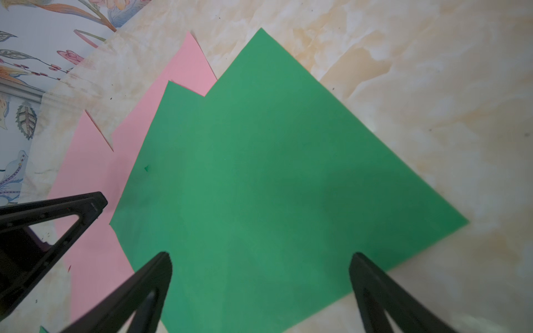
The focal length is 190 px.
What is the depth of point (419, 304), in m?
0.062
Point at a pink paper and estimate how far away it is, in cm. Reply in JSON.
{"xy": [95, 169], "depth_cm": 28.9}
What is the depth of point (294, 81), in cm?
14.3
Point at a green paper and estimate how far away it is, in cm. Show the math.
Position in the image: (271, 189)
Endpoints: (209, 91), (333, 302)
Apparent size = sqrt((333 - 209)^2 + (302 - 91)^2) = 245 px
Actual size ≈ 18.7 cm
Depth = focal length * actual size / apparent size = 190 * 18.7 / 245 = 14.5 cm
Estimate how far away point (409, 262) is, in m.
0.094
